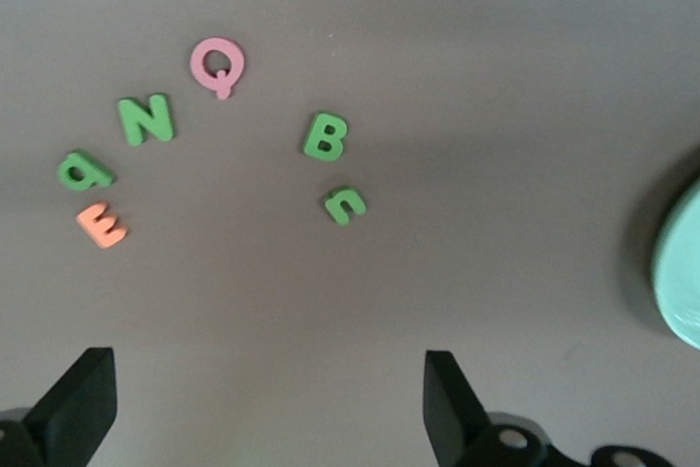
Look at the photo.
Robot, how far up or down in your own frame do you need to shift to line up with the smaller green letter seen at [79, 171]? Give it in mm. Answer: 51 up
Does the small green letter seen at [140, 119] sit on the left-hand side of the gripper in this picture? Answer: Yes.
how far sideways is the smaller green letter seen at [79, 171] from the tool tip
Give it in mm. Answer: 144 left
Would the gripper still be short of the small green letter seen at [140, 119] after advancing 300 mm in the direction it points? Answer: No.
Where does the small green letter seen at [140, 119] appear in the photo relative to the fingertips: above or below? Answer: Above.
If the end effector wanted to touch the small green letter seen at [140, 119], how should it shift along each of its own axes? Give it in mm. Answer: 96 left, 86 up and 187 forward
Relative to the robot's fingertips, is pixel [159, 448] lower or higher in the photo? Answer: Lower.
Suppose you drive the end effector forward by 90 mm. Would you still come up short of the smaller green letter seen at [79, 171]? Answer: Yes.
